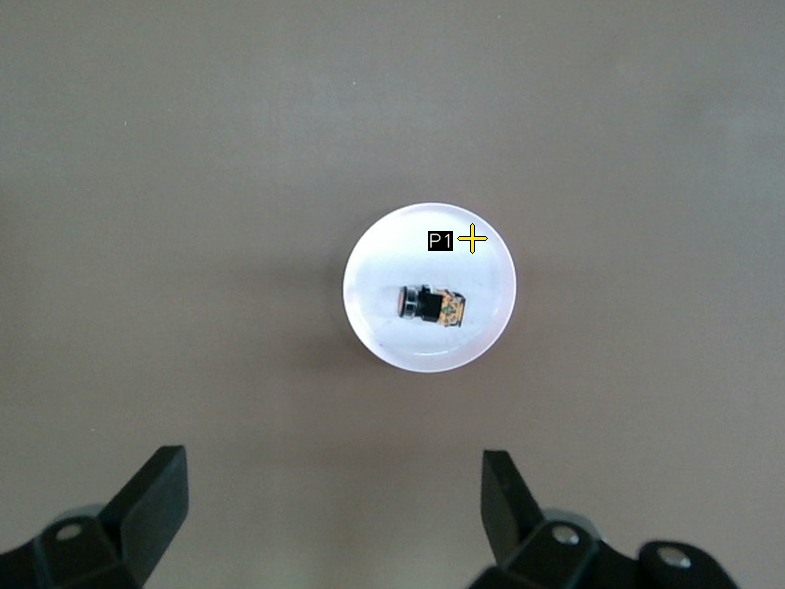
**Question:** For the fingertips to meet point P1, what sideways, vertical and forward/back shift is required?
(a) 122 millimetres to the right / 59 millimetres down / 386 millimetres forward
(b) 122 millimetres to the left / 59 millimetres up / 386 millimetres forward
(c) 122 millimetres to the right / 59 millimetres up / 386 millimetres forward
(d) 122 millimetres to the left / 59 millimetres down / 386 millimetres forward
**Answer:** (c) 122 millimetres to the right / 59 millimetres up / 386 millimetres forward

